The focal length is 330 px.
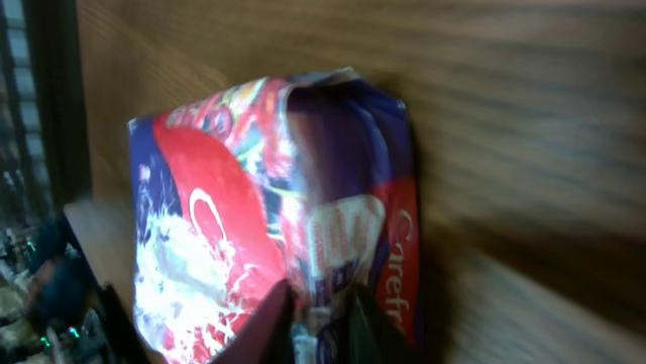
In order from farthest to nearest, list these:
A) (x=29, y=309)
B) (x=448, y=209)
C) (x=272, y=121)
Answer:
(x=29, y=309) > (x=448, y=209) > (x=272, y=121)

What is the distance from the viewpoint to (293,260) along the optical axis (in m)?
0.080

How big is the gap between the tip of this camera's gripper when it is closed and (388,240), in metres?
0.027

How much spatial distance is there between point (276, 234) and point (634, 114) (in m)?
0.088

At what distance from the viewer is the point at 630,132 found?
0.075 meters

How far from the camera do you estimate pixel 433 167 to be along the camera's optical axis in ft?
0.358

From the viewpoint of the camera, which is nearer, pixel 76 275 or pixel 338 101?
pixel 338 101

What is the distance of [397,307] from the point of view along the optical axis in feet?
0.338

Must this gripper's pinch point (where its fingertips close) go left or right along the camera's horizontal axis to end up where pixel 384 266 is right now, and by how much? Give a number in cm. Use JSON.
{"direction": "right", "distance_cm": 1.9}

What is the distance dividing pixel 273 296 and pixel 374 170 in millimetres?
43

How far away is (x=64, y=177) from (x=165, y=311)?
0.400 metres

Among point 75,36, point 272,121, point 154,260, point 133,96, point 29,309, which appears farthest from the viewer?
point 29,309

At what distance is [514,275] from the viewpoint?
9.7cm

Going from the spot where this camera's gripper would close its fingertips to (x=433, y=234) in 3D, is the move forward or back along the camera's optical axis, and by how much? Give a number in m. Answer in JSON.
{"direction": "forward", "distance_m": 0.018}

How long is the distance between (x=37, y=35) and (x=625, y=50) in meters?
0.470

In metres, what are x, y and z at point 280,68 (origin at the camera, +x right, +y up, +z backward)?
(-0.018, 0.052, -0.152)

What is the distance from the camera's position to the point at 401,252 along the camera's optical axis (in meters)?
0.103

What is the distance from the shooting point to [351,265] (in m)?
0.083

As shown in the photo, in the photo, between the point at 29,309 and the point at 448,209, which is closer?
the point at 448,209

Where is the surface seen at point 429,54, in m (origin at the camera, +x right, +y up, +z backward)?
(0.035, 0.040, -0.104)

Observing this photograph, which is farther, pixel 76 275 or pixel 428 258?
pixel 76 275

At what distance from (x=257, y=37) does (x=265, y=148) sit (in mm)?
100

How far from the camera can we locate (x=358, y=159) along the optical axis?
8.7cm

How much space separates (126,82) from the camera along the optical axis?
28.9cm

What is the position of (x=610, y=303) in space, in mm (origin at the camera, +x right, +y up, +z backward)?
(74, -31, -83)

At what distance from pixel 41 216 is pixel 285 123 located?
1.622 feet

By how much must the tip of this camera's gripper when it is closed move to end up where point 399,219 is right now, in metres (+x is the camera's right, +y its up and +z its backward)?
(0.025, 0.023, -0.006)
